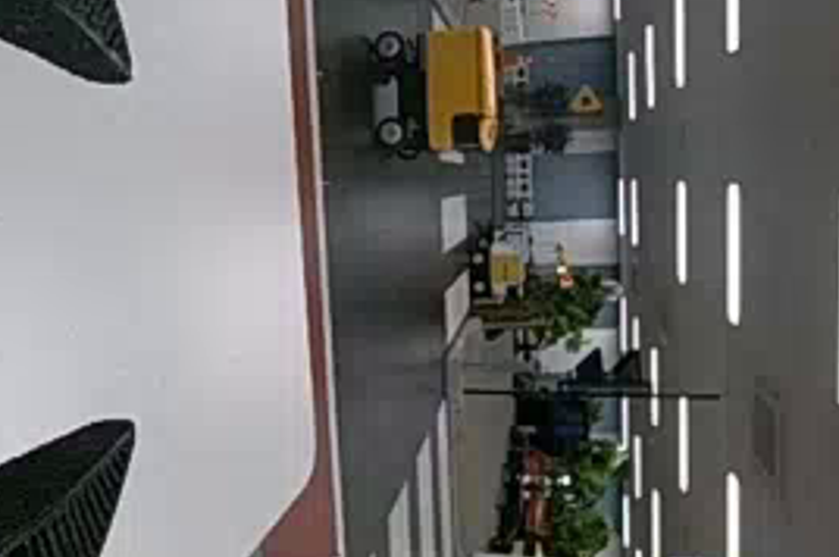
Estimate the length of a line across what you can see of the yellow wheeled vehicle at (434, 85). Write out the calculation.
Physical size: about 70.8 cm
Endpoints: (432, 33), (437, 149)
Apparent size = sqrt((437 - 432)^2 + (149 - 33)^2) = 116 px
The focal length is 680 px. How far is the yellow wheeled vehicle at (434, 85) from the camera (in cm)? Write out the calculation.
Distance = focal length * physical size / apparent size = 680 * 70.8 / 116 = 415.0 cm
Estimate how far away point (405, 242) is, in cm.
513.0
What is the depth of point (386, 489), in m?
4.297
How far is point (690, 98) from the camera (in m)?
7.892
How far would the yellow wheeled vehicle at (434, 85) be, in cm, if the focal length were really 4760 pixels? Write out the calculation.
Distance = focal length * physical size / apparent size = 4760 * 70.8 / 116 = 2905.2 cm
